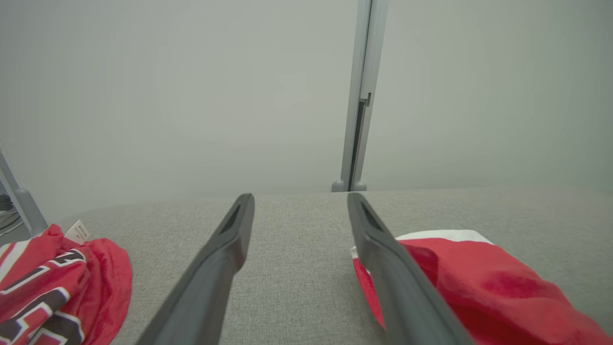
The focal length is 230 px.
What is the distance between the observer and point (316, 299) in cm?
21.5

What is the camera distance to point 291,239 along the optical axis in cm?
29.2

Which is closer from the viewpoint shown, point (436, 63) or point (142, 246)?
point (142, 246)

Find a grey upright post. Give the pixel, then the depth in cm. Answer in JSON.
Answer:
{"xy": [359, 95], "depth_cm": 63.3}

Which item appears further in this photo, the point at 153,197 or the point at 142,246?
the point at 153,197

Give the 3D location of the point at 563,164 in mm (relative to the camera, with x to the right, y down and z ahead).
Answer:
(884, -69, 762)

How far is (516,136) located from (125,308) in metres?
0.991

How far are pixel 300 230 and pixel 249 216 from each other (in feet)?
0.730

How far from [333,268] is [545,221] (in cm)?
34.7

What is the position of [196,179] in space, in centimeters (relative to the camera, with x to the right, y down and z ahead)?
(-32.7, -1.3, 69.6)

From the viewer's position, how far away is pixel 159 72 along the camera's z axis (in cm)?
56.0

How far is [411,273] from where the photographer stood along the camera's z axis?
0.219ft

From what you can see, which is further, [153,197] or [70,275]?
[153,197]

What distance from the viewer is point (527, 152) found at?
733 mm

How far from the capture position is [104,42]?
1.700ft

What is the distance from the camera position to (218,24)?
1.733 ft

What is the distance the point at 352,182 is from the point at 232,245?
2.288 ft

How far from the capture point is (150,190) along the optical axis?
70.0 cm
